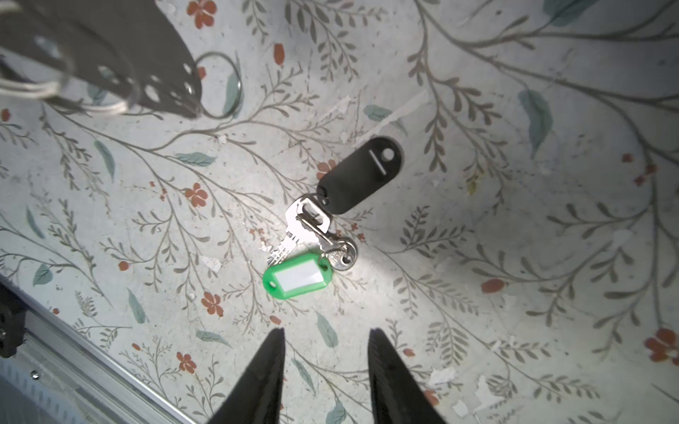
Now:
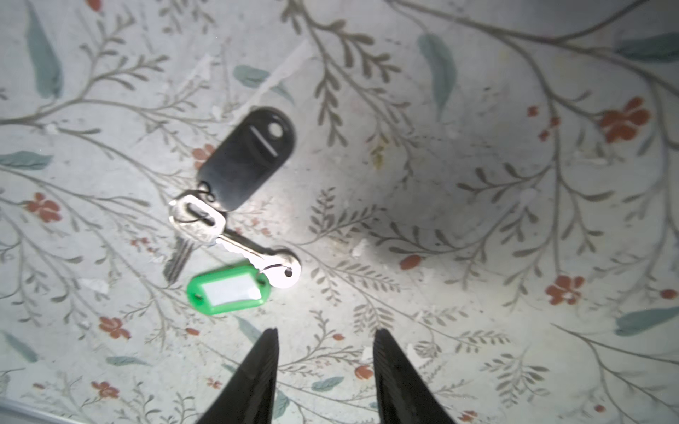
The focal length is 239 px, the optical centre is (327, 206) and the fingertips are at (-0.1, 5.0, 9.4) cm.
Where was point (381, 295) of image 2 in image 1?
[458, 315]
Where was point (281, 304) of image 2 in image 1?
[360, 308]
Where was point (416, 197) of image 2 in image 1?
[505, 223]
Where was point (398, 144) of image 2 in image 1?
[492, 175]
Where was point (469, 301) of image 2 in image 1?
[553, 339]
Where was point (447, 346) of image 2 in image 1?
[524, 387]
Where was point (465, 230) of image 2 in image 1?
[553, 262]
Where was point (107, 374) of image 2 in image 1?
[192, 347]
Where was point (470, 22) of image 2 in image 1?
[568, 83]
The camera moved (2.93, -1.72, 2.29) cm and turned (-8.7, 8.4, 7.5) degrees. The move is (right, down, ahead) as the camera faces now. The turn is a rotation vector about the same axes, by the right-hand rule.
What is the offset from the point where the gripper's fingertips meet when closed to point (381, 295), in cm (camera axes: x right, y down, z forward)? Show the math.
Match in image 1: (458, 315)
Lens distortion: small
Without the rotation = (458, 315) rotated by (8.7, -8.4, -7.5) degrees = (420, 255)
Disparity in y = 255 - 295 = -40 px
Pixels from centre = 255 - 206 = 49 px
Depth = (focal length * move down - pixels from centre * move ahead) / disparity = (239 * (-1.72) - 49 * 2.29) / (-40) = (-411.08 - 112.21) / (-40) = -523.29 / (-40) = 13.1 cm
Right of the camera: about 3.0 cm
Down from the camera: about 4.6 cm
Offset = (right, down, depth) - fingertips = (3.0, 4.6, 13.1) - (-0.1, 5.0, 9.4) = (3.1, -0.4, 3.7) cm
Would closing now pinch that exact spot? no
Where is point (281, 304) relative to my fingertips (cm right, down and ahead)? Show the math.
Match in image 1: (360, 308)
Lens distortion: small
Without the rotation = (360, 308) rotated by (8.7, -8.4, -7.5) degrees = (334, 264)
Disparity in x = 334 - 281 = 53 px
Pixels from centre = 334 - 327 = 7 px
Depth = (focal length * move right - pixels from centre * move ahead) / disparity = (239 * 2.93 - 7 * 2.29) / 53 = (700.27 - 16.03) / 53 = 684.24 / 53 = 12.9 cm
Right of the camera: about -2.5 cm
Down from the camera: about 5.0 cm
Offset = (right, down, depth) - fingertips = (-2.5, 5.0, 12.9) - (-0.1, 5.0, 9.4) = (-2.4, 0.0, 3.5) cm
Would closing now pinch that exact spot? no
